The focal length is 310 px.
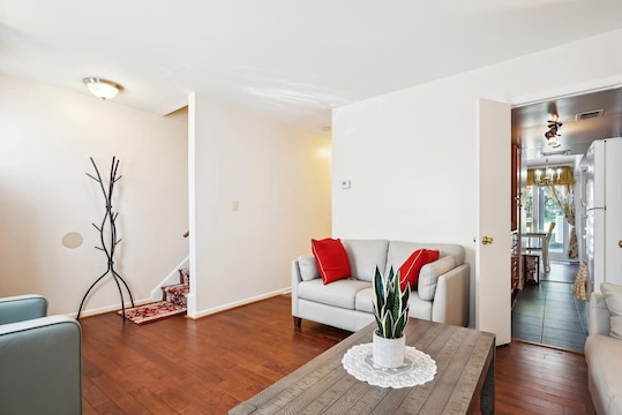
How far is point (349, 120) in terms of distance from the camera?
3776 mm

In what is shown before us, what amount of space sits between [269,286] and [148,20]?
314cm

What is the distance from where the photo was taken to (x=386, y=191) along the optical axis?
11.3 feet

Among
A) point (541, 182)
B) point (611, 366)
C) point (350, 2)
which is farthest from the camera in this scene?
point (541, 182)

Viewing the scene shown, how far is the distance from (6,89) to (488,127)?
14.2 ft

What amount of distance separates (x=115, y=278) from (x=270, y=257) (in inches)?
71.4

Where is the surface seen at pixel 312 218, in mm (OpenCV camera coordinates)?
(26, 183, 4984)

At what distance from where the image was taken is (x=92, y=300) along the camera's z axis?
3547mm

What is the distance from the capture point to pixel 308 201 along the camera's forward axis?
16.1 ft

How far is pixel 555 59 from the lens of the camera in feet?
8.19

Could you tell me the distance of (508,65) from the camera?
2.71 metres

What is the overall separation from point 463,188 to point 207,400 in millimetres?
2662

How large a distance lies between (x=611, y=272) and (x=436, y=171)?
2194 mm

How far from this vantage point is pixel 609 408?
1.06 m

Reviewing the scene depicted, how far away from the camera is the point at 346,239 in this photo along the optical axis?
12.1 feet

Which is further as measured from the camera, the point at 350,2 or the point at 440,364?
the point at 350,2

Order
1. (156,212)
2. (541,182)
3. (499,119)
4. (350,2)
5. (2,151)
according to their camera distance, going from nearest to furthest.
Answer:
(350,2)
(499,119)
(2,151)
(156,212)
(541,182)

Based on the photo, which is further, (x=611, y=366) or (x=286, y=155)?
(x=286, y=155)

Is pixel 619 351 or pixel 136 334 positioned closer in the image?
pixel 619 351

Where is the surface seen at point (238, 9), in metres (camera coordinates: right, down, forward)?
(-0.46, -1.26, 2.09)

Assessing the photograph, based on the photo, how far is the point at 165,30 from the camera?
2.32m

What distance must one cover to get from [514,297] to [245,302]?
3.56m

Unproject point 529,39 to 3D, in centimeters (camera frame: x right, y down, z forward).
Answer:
(166, -127, 239)
